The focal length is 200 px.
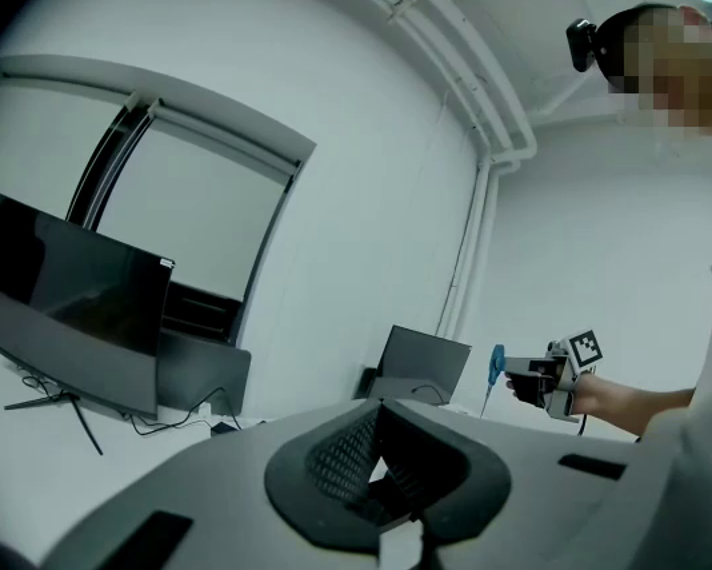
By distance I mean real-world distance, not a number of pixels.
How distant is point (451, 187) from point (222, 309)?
1.430m

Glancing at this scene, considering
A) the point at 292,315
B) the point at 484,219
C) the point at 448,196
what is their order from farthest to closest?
1. the point at 484,219
2. the point at 448,196
3. the point at 292,315

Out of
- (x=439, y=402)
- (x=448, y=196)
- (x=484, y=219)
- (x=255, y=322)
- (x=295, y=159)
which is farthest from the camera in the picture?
(x=484, y=219)

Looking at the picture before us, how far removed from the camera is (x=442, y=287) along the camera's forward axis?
118.3 cm

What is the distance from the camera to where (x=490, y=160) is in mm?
1281

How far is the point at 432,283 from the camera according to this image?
1.132 meters

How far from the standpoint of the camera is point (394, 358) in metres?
0.691

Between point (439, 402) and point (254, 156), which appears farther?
point (439, 402)

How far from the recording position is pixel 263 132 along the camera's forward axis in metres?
0.665

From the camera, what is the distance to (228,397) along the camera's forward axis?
1.750 feet

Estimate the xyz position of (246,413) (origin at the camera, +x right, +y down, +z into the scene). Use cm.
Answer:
(-41.7, 45.9, 62.1)

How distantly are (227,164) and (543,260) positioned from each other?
1782 millimetres

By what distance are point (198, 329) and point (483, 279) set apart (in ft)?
5.491

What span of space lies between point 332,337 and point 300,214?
488 mm

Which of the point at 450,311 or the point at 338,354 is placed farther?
the point at 450,311

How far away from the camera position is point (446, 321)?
1.164 metres

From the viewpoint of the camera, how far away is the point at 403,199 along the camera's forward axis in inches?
37.86

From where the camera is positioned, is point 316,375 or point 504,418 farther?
point 504,418

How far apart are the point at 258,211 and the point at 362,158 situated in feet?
1.618

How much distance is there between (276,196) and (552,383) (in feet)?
3.427

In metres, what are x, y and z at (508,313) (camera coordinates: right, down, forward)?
(0.983, 0.169, 1.078)

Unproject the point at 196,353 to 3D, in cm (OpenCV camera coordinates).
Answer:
(-45.6, 18.1, 48.3)

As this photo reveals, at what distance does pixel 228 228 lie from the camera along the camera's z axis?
2.404 ft
